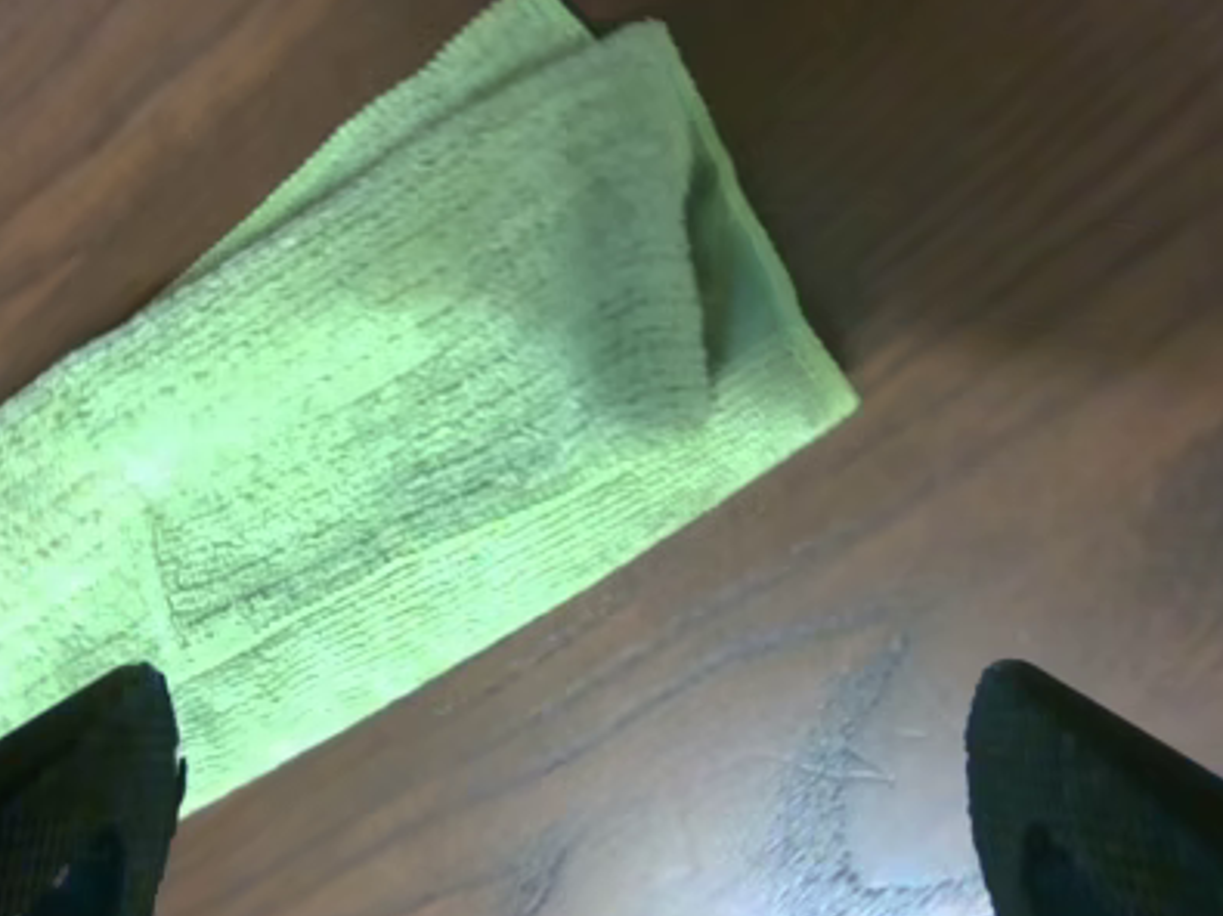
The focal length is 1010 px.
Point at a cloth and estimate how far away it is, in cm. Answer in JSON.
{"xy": [481, 363], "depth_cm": 19.3}
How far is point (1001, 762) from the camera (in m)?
0.084
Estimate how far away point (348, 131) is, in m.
0.228
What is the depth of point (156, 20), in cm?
24.8
